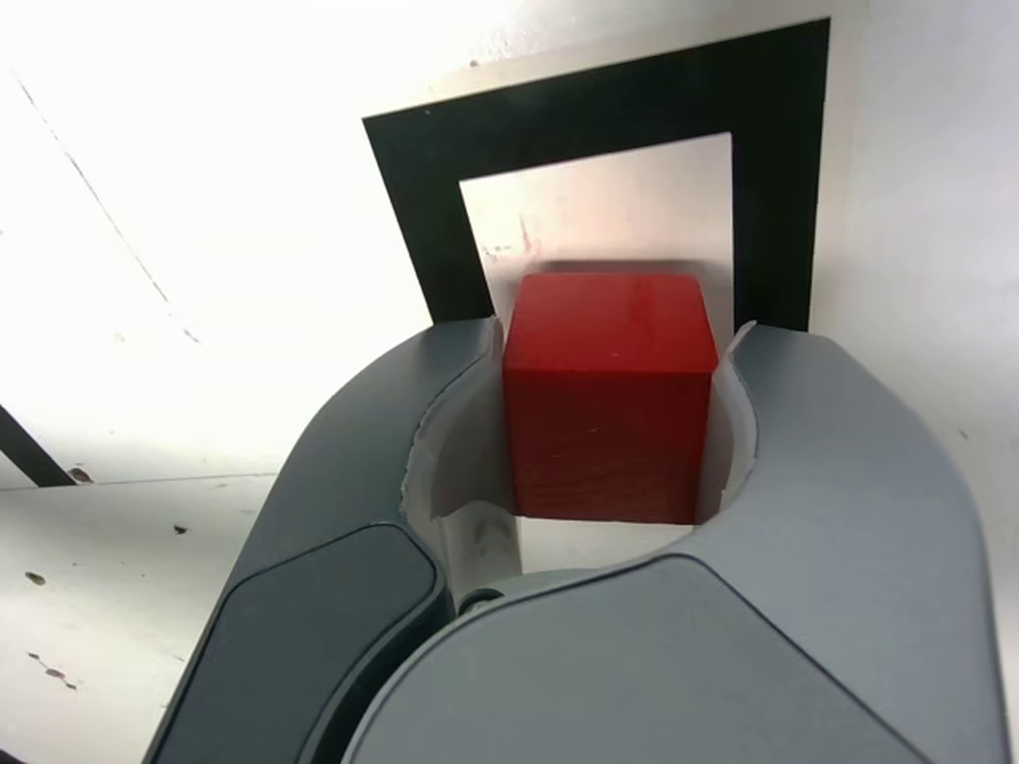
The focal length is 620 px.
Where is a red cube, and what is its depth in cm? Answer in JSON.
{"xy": [610, 362], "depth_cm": 11.4}
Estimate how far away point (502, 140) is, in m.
0.140
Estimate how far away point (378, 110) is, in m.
0.139
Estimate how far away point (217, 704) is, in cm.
5.9
